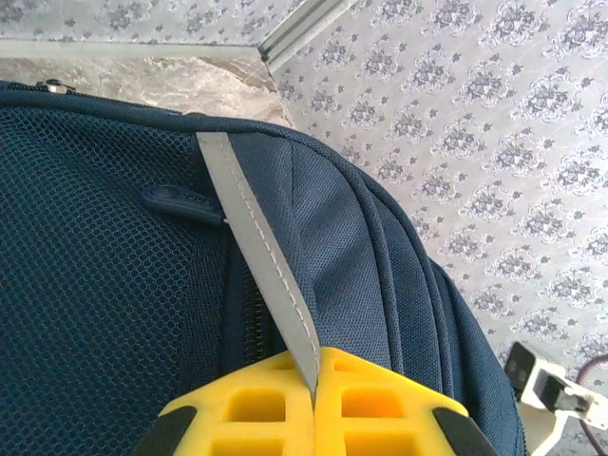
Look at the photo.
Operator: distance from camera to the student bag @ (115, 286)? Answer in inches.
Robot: About 4.0 inches
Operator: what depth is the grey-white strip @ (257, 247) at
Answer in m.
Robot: About 0.083 metres
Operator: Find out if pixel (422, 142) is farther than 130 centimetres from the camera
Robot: No
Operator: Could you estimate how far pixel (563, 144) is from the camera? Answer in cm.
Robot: About 52.6 centimetres
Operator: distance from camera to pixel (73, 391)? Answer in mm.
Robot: About 88 millimetres
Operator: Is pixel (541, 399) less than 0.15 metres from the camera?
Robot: No
